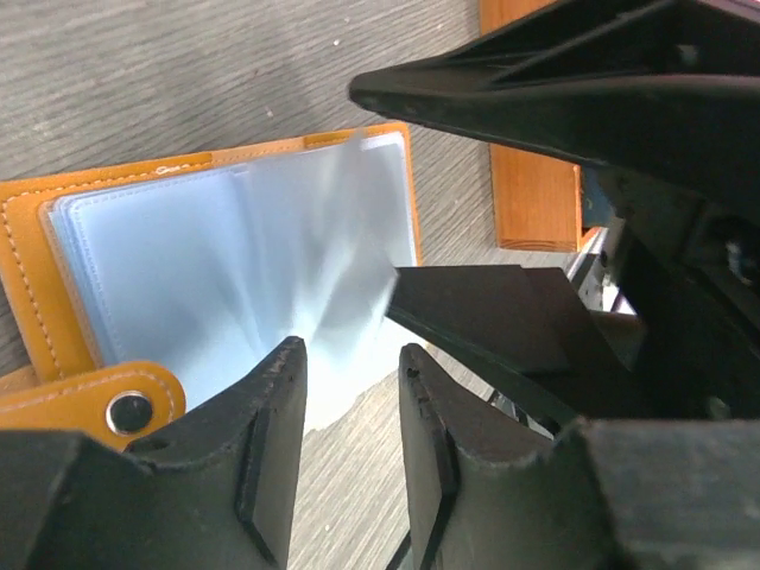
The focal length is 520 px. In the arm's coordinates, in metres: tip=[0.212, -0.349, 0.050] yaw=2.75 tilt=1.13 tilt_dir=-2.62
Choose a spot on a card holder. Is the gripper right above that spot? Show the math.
Card holder: at (56, 394)
Going straight down, the gripper lands at: (260, 336)
Gap right in the image ≈ -0.072 m
Gap up in the image ≈ -0.001 m
Image right, in the arm's axes = (cos(yaw), sin(yaw)) = (cos(2.75), sin(2.75)) = (-0.924, 0.382)
Image up, in the arm's axes = (-sin(yaw), cos(yaw)) = (-0.382, -0.924)
Move = gap right × image right + gap up × image up = -0.072 × (-0.924, 0.382) + (-0.001) × (-0.382, -0.924) = (0.067, -0.027) m
Target = tip + move = (0.212, -0.349) + (0.067, -0.027) = (0.279, -0.376) m
Distance to move = √(0.067² + (-0.027)²) = 0.072 m
Lined up (within 0.02 m)? 0.072 ≥ 0.02, so no
